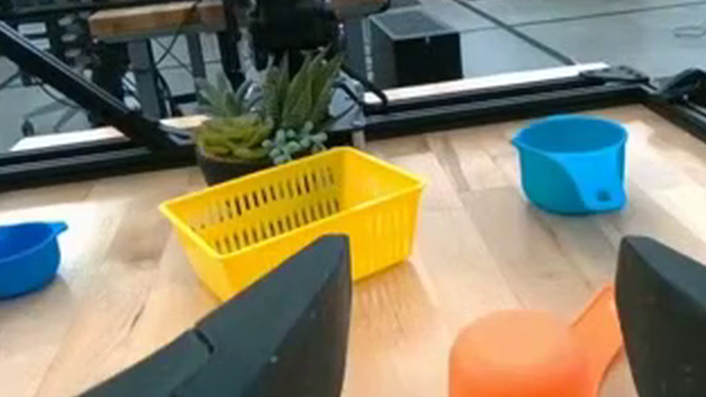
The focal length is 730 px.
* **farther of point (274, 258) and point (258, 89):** Point (258, 89).
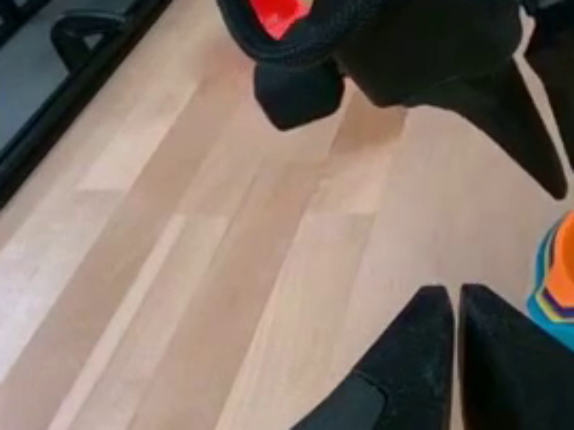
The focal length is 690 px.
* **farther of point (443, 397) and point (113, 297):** Point (113, 297).
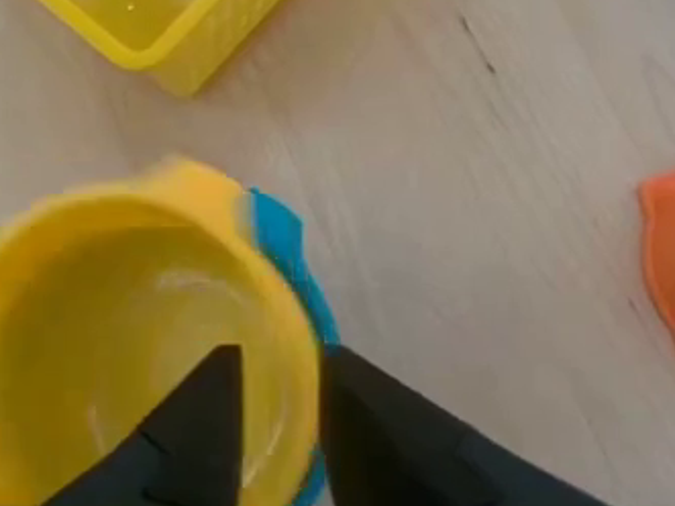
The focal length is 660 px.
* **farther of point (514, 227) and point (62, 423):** Point (514, 227).
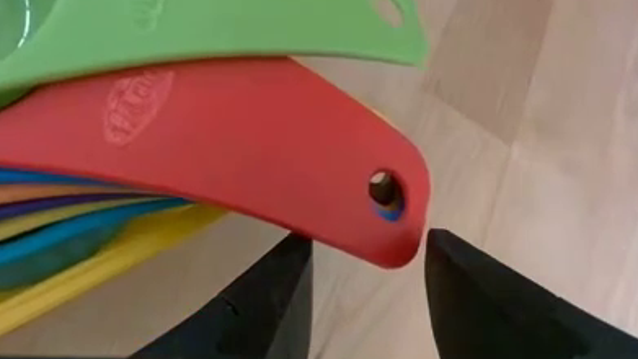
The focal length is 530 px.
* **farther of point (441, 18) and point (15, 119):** Point (441, 18).
